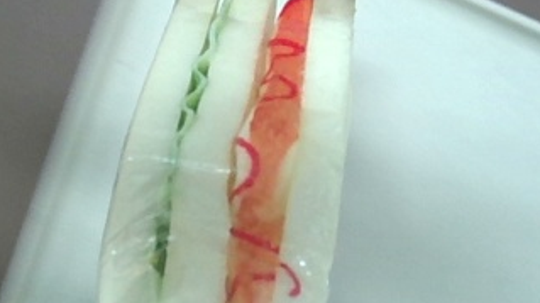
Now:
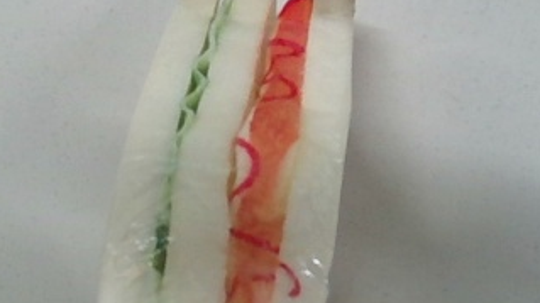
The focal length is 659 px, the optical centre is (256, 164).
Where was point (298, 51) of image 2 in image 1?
moved
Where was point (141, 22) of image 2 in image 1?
[379, 160]
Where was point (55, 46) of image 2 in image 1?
hidden
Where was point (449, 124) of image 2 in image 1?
out of view
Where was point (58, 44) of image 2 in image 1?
hidden
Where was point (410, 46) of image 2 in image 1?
out of view
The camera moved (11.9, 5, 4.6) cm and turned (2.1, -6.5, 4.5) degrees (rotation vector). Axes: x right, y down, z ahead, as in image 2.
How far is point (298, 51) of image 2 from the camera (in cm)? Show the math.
Match in image 1: it moved, so can't triangulate
Depth by eye ≈ 14.6 cm
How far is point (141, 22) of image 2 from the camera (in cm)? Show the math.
Match in image 1: (379, 160)
Lens distortion: small
Without the rotation = (379, 160) rotated by (-2.1, 6.5, -4.5) degrees = (459, 171)
Shift in x = 459 - 141 = 318 px
Pixels from centre = 459 - 256 = 203 px
Depth = (focal length · move right - pixels from centre · move ahead) / shift = (659 · 11.9 - 203 · 4.6) / 318 = (7842.1 - 933.8) / 318 = 6908.3 / 318 = 21.7 cm
